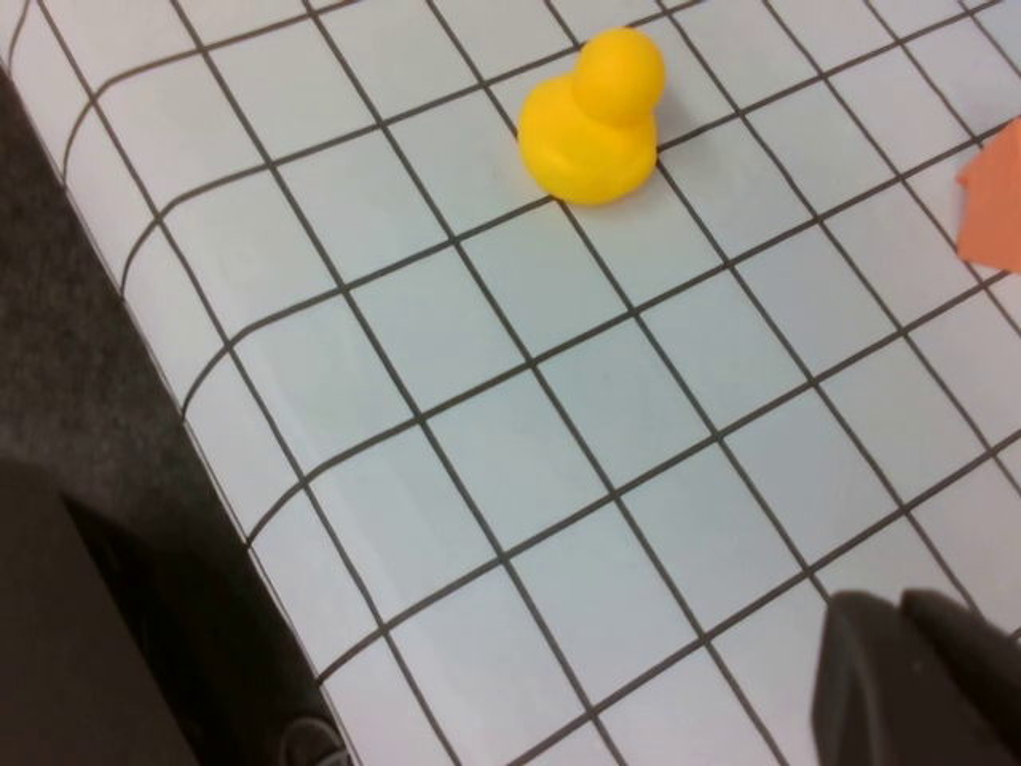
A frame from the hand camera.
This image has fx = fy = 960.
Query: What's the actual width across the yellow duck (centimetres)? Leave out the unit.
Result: 4.4
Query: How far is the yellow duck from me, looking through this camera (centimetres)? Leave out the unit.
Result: 30.6
